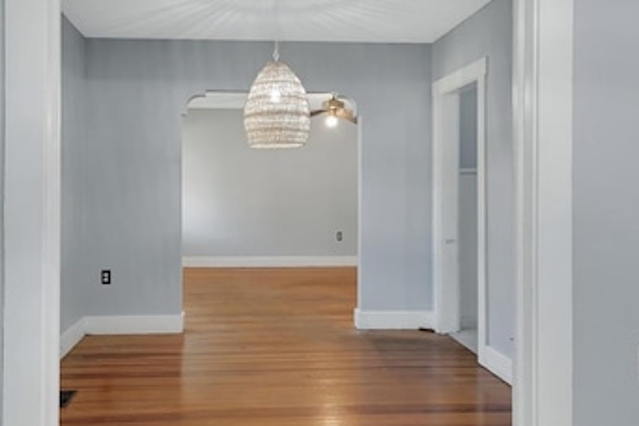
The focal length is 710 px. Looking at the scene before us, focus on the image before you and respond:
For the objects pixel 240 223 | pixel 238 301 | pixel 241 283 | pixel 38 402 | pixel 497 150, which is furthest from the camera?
pixel 240 223

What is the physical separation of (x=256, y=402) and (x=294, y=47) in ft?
10.2

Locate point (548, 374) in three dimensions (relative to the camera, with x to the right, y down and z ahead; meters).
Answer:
(0.75, 0.53, 2.32)

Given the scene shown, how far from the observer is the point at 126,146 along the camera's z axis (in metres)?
5.73

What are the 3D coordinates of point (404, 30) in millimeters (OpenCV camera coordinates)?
(638, -1377, 5479)

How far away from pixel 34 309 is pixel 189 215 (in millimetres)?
9549

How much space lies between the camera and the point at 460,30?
5289 millimetres

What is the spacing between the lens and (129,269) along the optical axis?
5739 millimetres

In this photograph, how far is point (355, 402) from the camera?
12.8ft

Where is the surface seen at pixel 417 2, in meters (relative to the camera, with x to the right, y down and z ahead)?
(0.62, -1.34, 4.64)

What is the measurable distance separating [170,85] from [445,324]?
3003mm

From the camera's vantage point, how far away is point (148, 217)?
5.77 metres

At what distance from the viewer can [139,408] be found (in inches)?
147

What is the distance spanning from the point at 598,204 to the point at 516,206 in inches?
10.1

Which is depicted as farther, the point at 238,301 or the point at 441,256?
the point at 238,301

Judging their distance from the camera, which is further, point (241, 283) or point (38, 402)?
point (241, 283)

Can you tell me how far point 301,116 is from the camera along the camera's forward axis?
4833 mm

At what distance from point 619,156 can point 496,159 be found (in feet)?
7.98

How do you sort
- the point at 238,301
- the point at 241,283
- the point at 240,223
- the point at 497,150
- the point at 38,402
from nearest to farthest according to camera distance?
the point at 38,402, the point at 497,150, the point at 238,301, the point at 241,283, the point at 240,223

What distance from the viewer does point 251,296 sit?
26.8 ft

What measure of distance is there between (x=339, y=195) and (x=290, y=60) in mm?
6145

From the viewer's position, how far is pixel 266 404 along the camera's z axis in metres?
3.84

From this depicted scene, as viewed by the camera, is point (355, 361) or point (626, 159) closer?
point (626, 159)
